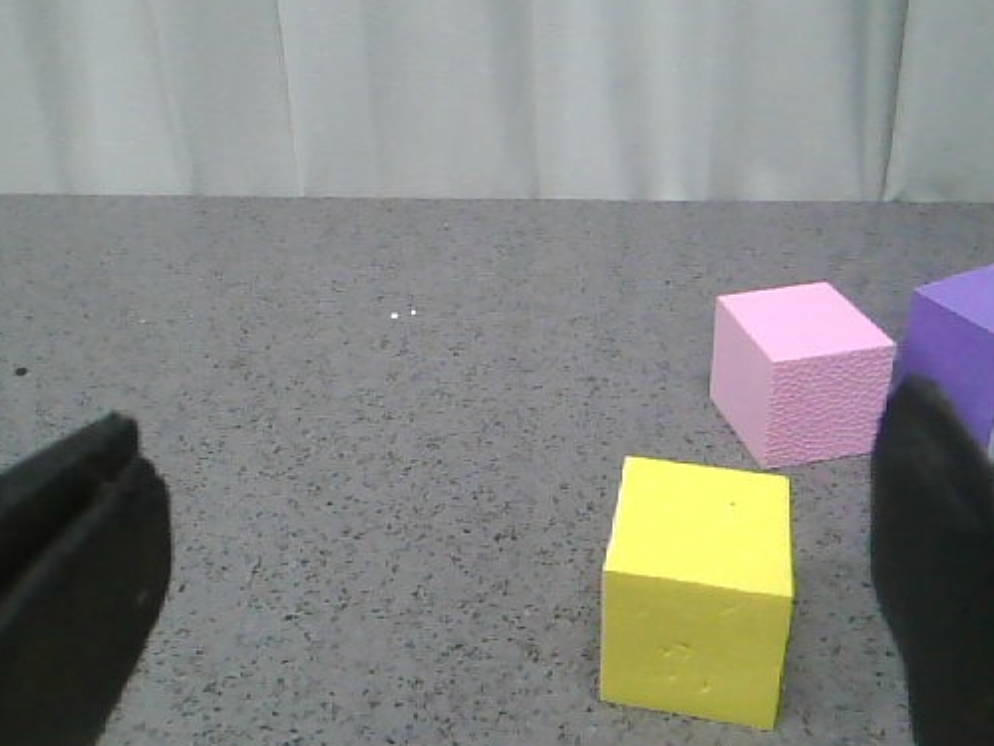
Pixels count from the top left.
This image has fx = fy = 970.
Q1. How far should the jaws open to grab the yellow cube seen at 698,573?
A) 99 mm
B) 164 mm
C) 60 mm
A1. C

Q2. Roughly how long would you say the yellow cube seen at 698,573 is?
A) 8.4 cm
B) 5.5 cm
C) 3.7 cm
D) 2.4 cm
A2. A

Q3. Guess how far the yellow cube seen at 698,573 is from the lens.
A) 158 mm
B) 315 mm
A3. B

